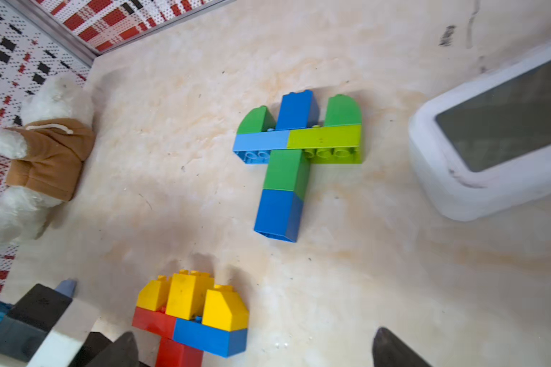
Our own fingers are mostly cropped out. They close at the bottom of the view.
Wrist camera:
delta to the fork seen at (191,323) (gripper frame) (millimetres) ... left by 57, then down by 101, then forward by 95
